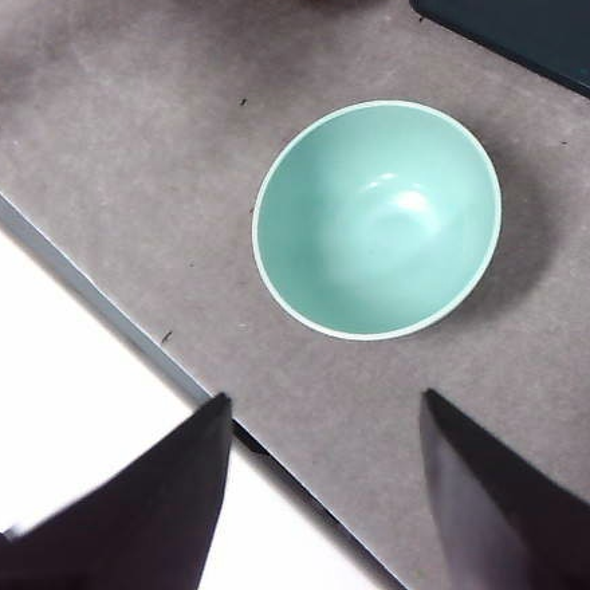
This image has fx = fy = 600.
Operator: fingertips—the teal bowl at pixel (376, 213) distance?
Robot: 0.227 metres
